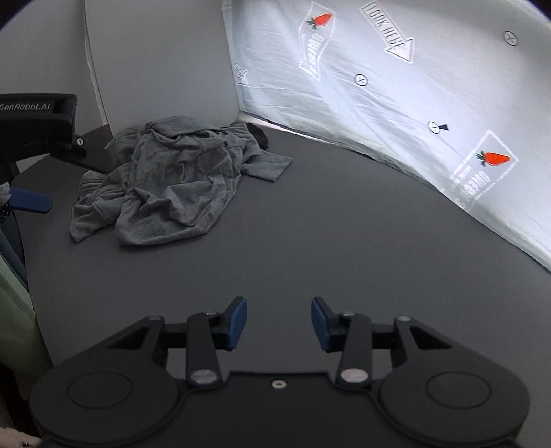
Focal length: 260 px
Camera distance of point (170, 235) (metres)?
0.370 metres
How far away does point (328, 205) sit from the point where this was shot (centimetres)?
43.4 centimetres
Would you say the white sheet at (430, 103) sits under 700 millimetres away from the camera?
yep
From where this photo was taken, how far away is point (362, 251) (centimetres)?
36.4 centimetres
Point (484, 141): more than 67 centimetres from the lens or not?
nope
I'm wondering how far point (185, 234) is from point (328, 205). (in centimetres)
24.0 centimetres
